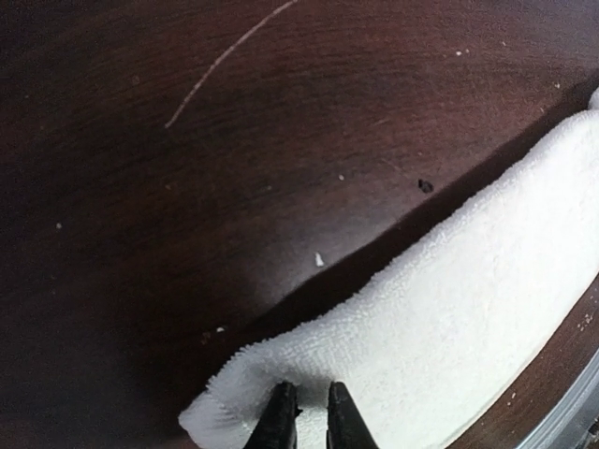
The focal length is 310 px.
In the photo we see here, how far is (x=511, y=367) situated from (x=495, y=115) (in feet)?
0.458

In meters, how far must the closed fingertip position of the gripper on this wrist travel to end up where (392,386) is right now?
0.035

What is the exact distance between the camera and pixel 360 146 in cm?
8.7

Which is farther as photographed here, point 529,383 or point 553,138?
point 529,383

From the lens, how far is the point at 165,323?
0.253 feet

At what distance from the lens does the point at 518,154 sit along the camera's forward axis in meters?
0.114

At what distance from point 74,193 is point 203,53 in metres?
0.047

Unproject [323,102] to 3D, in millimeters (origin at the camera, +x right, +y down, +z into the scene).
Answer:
(4, -35, 80)

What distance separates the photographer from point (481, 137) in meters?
0.103

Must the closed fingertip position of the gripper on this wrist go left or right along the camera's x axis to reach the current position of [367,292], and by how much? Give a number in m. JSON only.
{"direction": "right", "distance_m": 0.018}

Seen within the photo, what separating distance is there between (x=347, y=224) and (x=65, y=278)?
80 mm

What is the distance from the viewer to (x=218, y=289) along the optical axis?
81 mm

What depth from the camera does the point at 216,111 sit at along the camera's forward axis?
71 millimetres

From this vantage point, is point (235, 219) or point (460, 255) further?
point (460, 255)

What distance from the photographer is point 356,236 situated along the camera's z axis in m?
0.092

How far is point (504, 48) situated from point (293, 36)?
0.313 feet

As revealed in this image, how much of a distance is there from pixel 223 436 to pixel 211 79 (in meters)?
0.107

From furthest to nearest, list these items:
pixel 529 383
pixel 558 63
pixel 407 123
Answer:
pixel 529 383 → pixel 558 63 → pixel 407 123

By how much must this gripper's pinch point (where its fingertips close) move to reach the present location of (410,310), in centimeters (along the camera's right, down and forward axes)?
(3.4, -2.7, 0.8)

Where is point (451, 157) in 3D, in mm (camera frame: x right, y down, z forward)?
(50, -27, 100)

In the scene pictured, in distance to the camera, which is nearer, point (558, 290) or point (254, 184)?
point (254, 184)

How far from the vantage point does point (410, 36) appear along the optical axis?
0.084 meters

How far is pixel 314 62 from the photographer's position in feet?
0.251

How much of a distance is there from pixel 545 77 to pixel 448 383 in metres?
0.157

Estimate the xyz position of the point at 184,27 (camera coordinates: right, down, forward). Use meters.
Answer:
(-0.030, -0.051, 0.063)

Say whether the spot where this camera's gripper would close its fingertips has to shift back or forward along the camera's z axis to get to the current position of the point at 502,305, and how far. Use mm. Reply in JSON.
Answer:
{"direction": "forward", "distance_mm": 31}

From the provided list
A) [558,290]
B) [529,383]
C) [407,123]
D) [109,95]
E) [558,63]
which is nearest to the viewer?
[109,95]
